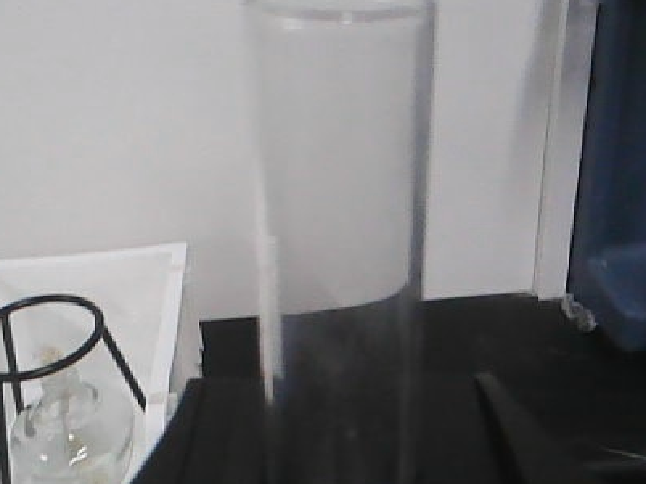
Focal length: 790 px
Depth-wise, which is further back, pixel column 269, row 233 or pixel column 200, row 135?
pixel column 200, row 135

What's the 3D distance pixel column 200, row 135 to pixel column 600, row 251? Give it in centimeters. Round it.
34

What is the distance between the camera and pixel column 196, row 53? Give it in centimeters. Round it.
59

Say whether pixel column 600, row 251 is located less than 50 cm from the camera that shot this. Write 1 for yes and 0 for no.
0

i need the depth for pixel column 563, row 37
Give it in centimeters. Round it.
59

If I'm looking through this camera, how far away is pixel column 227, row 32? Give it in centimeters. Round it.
58

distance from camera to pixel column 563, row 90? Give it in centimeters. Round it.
61

